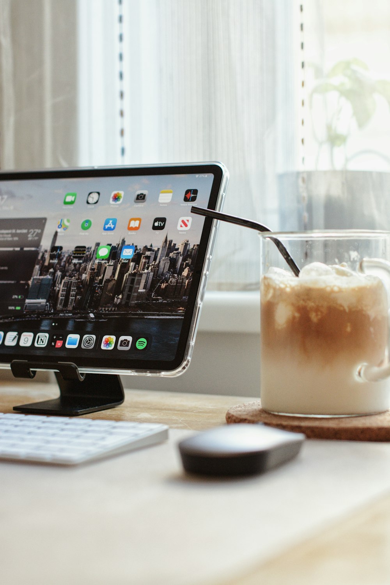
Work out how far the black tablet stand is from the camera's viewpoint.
0.874m.
